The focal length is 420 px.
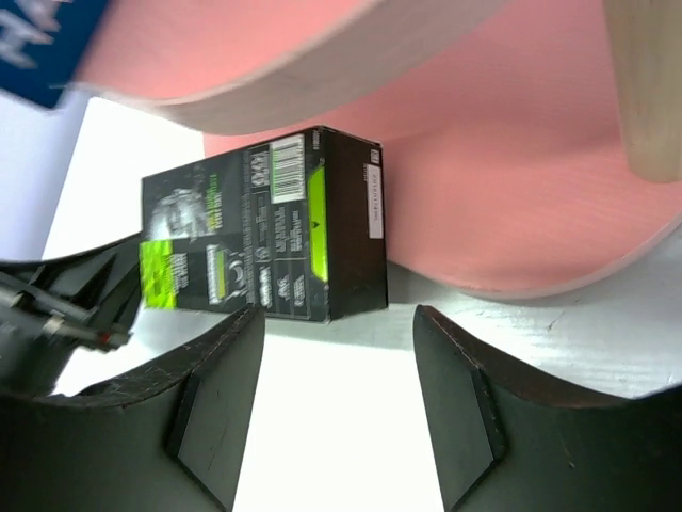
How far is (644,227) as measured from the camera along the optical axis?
0.174 meters

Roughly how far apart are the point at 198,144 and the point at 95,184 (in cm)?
25.8

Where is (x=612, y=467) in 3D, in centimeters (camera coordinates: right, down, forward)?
(3.0, 2.3, 4.5)

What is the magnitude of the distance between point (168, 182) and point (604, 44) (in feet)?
0.850

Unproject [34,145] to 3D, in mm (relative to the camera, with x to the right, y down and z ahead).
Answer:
(-499, -179, 680)

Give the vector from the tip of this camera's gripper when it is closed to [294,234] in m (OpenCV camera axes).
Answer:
(-0.019, -0.029, 0.060)

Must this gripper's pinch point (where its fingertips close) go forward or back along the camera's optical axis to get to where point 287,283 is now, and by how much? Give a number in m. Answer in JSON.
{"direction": "forward", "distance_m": 0.061}

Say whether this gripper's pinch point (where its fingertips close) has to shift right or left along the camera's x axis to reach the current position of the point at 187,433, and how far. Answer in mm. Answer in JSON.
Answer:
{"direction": "left", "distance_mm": 25}

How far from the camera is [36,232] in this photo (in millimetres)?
678

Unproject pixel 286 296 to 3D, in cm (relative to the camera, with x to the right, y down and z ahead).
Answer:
(-2.6, 2.1, 21.0)

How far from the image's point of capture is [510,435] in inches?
2.48

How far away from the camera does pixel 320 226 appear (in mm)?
201

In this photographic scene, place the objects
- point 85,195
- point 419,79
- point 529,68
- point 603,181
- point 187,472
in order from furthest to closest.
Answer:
point 85,195, point 419,79, point 529,68, point 603,181, point 187,472

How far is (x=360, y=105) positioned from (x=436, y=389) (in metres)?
0.232

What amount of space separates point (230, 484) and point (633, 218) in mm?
185

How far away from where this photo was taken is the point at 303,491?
267 mm

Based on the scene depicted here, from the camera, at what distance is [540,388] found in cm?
7.2

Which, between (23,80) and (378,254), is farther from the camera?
(378,254)

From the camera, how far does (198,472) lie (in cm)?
8.4

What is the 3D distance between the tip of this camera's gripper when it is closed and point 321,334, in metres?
0.151

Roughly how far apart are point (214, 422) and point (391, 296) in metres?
0.187

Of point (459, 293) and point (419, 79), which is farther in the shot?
point (419, 79)

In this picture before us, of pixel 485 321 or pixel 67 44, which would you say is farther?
pixel 485 321

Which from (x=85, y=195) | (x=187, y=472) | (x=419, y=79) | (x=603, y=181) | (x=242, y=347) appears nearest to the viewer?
(x=187, y=472)

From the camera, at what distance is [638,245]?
0.174 m

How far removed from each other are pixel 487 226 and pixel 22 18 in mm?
202

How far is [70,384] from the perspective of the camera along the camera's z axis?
0.490 meters
